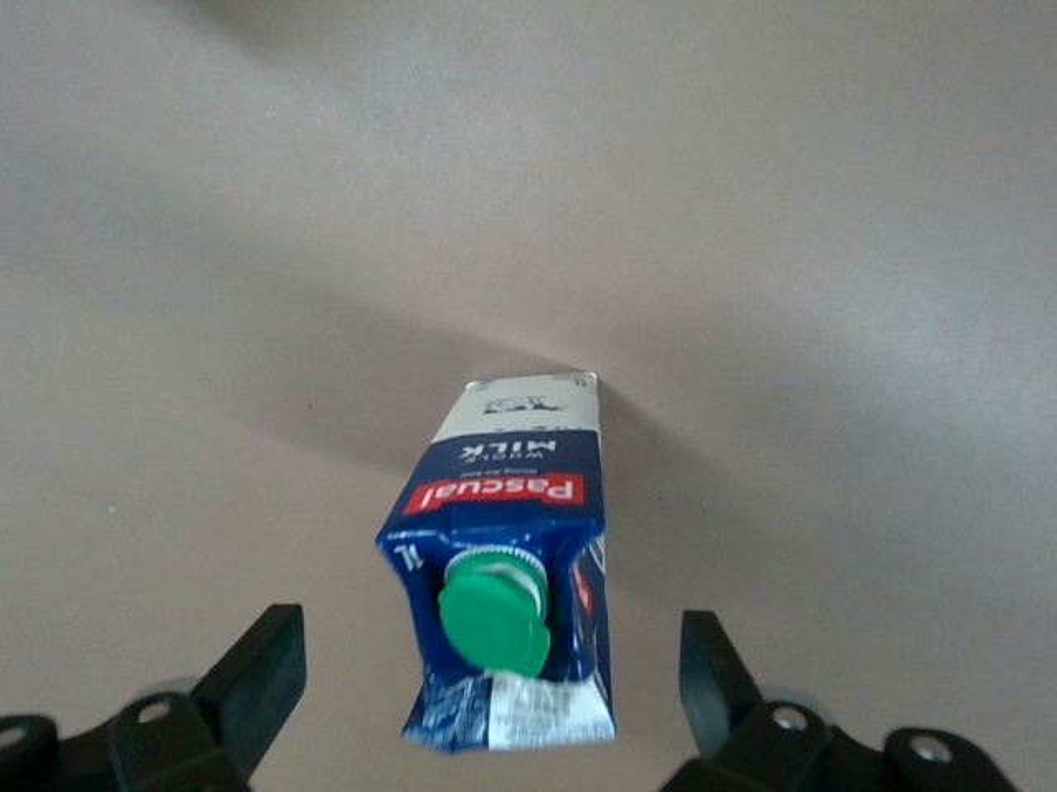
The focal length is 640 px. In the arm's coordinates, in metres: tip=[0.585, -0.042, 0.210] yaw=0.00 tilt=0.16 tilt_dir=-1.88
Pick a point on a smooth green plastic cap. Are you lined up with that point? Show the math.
Smooth green plastic cap: pixel (491, 611)
Where the gripper would land: (497, 621)
Error right in the picture ≈ -0.002 m
Error up in the picture ≈ 0.002 m
Picture right, in the arm's axes = (cos(yaw), sin(yaw)) = (cos(0.00), sin(0.00)) = (1.000, 0.000)
Picture up, in the arm's axes = (-sin(yaw), cos(yaw)) = (0.000, 1.000)
Move = error right × picture right + error up × picture up = -0.002 × (1.000, 0.000) + 0.002 × (0.000, 1.000) = (-0.002, 0.002) m
Goal = tip + move = (0.585, -0.042) + (-0.002, 0.002) = (0.583, -0.040) m
Distance to move = √((-0.002)² + 0.002²) = 0.003 m
Lined up (within 0.02 m)? 0.003 < 0.02, so yes
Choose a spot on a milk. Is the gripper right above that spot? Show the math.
Milk: pixel (512, 561)
Where the gripper would land: (497, 621)
Error right in the picture ≈ 0.004 m
Error up in the picture ≈ 0.012 m
Picture right, in the arm's axes = (cos(yaw), sin(yaw)) = (cos(0.00), sin(0.00)) = (1.000, 0.000)
Picture up, in the arm's axes = (-sin(yaw), cos(yaw)) = (0.000, 1.000)
Move = error right × picture right + error up × picture up = 0.004 × (1.000, 0.000) + 0.012 × (0.000, 1.000) = (0.004, 0.012) m
Goal = tip + move = (0.585, -0.042) + (0.004, 0.012) = (0.589, -0.030) m
Distance to move = √(0.004² + 0.012²) = 0.013 m
Lined up (within 0.02 m)? 0.013 < 0.02, so yes
